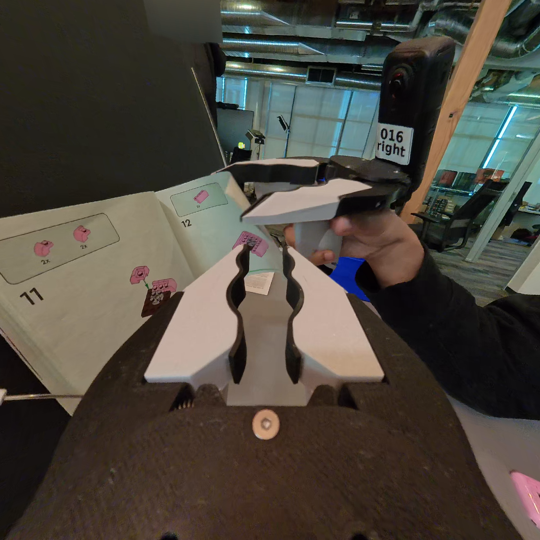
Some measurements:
the black sleeve at x=456, y=336 range from camera (mm):
295
the instruction booklet at x=96, y=263 range from camera (mm):
127
the black backboard at x=96, y=102 range from camera (mm):
151
the spot at pixel x=427, y=54 range from camera (mm):
146
